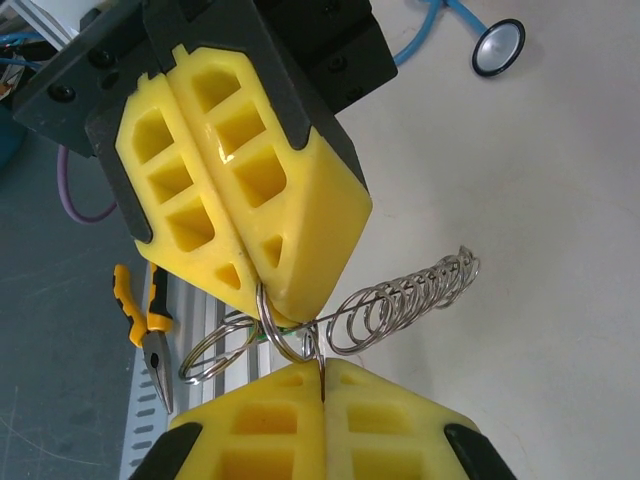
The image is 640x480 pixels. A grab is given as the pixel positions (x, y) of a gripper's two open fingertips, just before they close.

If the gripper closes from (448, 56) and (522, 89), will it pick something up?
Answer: No

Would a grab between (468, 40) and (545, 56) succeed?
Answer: Yes

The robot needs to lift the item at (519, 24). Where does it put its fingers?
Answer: [[459, 47], [543, 62]]

